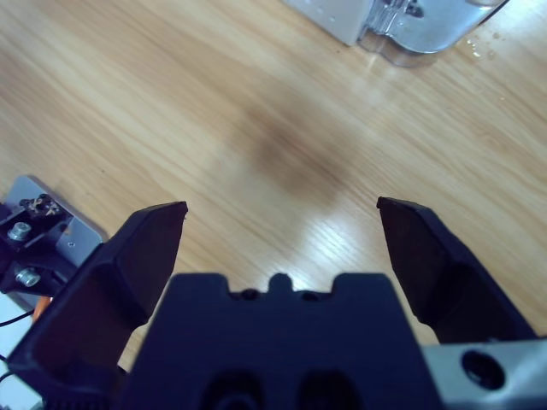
Measured from the camera, the point at (361, 41) is 21.0 cm away.
Relative to the camera, the point at (510, 138) sits at a depth of 21.5 cm.
The estimated distance from the point at (361, 41) to the point at (372, 184) is 12.0 cm.
Relative to the camera, the point at (149, 160) sits at a depth of 23.8 cm.
